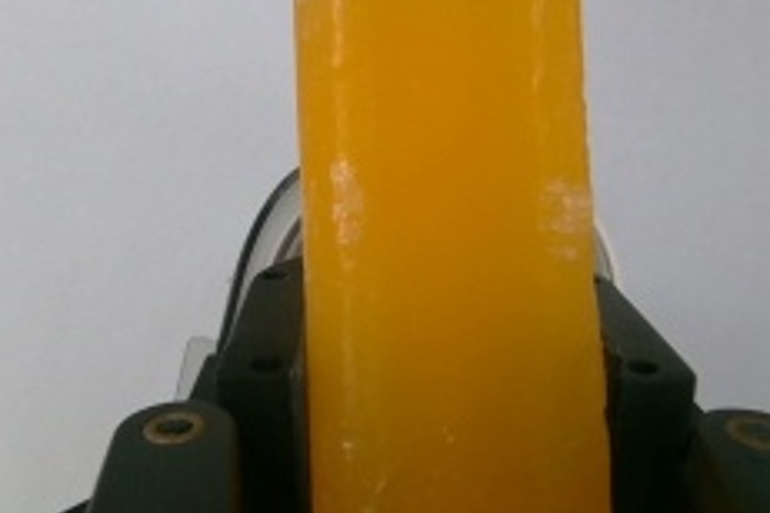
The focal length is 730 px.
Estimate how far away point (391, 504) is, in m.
0.077
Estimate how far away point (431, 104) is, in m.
0.080
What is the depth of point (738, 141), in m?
0.210
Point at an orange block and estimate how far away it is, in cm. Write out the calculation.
Pixel: (448, 371)
Endpoints: (305, 346), (598, 335)
Size in pixels = sqrt((598 - 305)^2 + (346 - 335)^2) = 293 px
Real size ≈ 3.3 cm
Distance = focal length * real size / size in pixels = 730 * 3.3 / 293 = 8.2 cm
